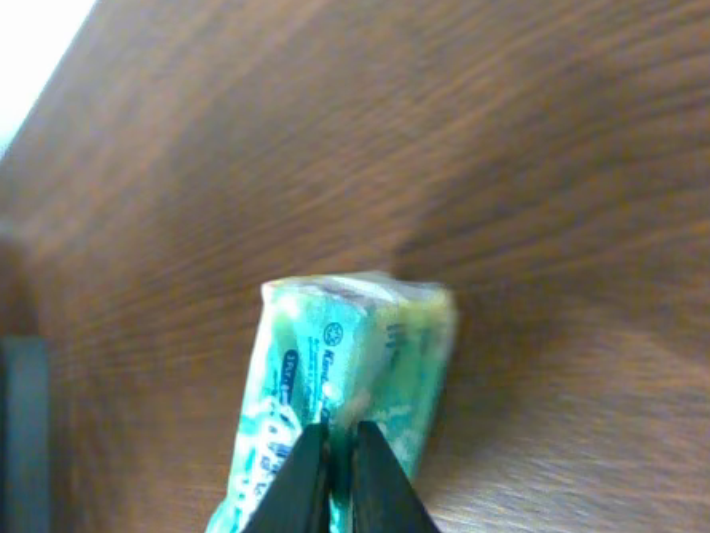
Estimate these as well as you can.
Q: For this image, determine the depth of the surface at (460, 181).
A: 13.1 cm
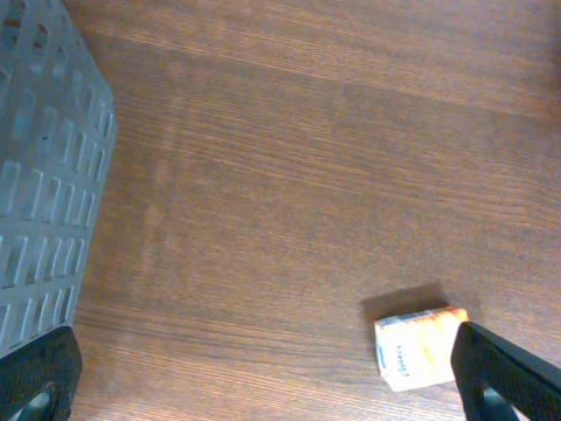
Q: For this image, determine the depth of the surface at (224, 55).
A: 36.7 cm
